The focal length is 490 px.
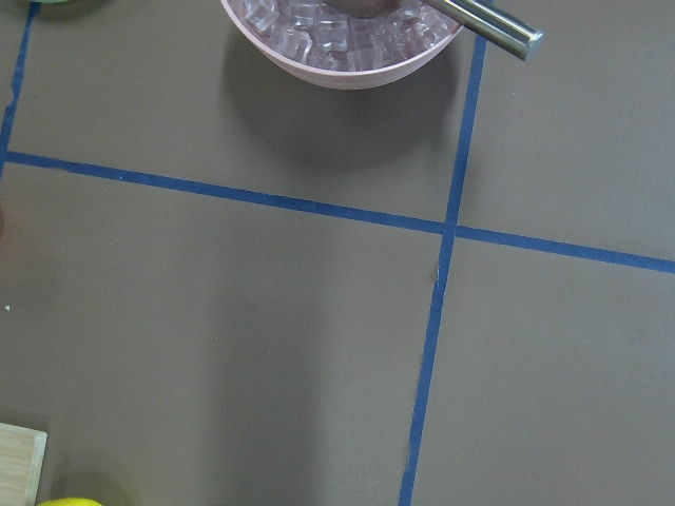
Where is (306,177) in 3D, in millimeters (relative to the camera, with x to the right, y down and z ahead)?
(-28, -64, 422)

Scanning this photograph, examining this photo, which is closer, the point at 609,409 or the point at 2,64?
the point at 609,409

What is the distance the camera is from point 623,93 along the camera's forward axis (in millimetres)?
418

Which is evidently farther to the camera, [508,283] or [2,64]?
[2,64]

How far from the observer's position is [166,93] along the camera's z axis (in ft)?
1.42

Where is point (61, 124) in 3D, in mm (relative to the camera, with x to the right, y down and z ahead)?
(-246, -113, 433)

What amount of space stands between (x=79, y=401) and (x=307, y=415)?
19.5 cm

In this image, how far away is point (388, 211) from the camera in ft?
1.37

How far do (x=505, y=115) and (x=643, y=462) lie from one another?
30.9 centimetres

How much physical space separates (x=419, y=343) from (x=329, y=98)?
0.736ft

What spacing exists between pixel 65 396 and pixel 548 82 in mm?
495

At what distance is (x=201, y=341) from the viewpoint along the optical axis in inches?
16.35

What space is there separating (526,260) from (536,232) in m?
0.03

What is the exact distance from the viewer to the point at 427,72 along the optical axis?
0.42 m

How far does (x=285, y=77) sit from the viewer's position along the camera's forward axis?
0.43 metres

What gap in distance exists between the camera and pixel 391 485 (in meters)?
0.40

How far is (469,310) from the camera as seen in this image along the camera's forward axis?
1.342 ft

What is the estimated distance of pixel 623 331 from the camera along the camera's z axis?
1.325 feet

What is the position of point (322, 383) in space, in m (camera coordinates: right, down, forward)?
(-0.014, 0.111, 0.409)

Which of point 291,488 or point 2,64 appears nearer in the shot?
point 291,488

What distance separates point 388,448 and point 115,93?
38.8cm
